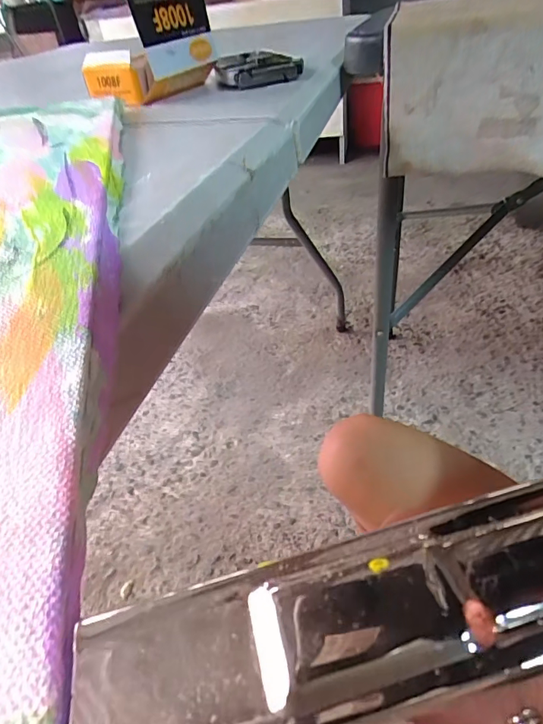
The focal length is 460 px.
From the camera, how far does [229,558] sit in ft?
2.718

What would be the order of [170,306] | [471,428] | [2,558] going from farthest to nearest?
[471,428]
[170,306]
[2,558]

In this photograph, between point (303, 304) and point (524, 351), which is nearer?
point (524, 351)

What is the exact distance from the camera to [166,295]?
0.535 feet

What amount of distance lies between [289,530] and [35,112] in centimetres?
75.5

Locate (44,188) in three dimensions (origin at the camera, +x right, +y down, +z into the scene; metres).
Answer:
(-0.104, -0.079, 0.209)

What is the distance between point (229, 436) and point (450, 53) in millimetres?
830

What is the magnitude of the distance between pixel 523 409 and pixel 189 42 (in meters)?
0.979

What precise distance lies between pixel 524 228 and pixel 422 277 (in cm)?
51.0

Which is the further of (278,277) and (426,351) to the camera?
(278,277)

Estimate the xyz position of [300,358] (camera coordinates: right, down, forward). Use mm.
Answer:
(80, -9, 1247)

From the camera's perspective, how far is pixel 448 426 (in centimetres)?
102.0

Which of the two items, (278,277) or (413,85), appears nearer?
(413,85)

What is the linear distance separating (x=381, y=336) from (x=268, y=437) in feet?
1.414

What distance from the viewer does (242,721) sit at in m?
0.055

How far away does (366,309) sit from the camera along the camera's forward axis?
1438 millimetres

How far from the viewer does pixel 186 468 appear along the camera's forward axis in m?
1.010

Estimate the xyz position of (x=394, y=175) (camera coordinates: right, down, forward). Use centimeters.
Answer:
(13.8, -21.0, 51.5)

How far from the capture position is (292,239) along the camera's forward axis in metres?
1.212

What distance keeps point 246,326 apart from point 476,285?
0.750 meters

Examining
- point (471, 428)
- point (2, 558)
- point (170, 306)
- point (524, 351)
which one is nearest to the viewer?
point (2, 558)

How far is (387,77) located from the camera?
0.465m

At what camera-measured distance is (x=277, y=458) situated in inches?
39.45
